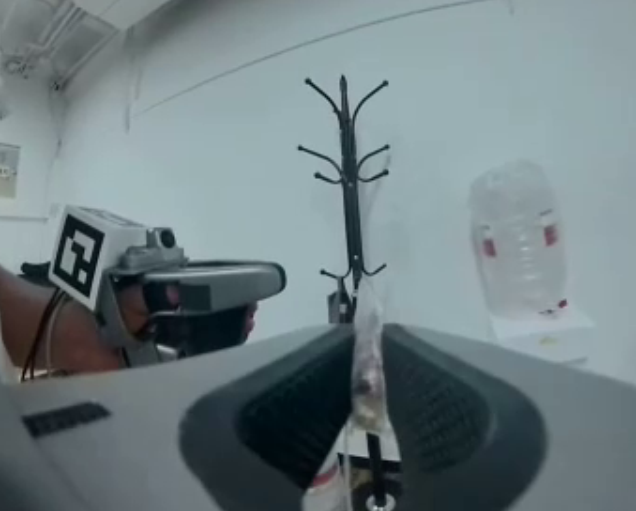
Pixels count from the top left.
depth to the black coat rack @ (x=344, y=177): 944 mm
point-to-point distance the spot at (x=242, y=160)–the spot at (x=608, y=222): 1713 mm
the spot at (x=608, y=222) observed depth: 744 mm
closer: the spot at (x=209, y=25) or the spot at (x=498, y=128): the spot at (x=498, y=128)
distance camera to the spot at (x=272, y=130): 1353 mm
d(the black coat rack @ (x=344, y=177), the spot at (x=548, y=301)): 771 mm
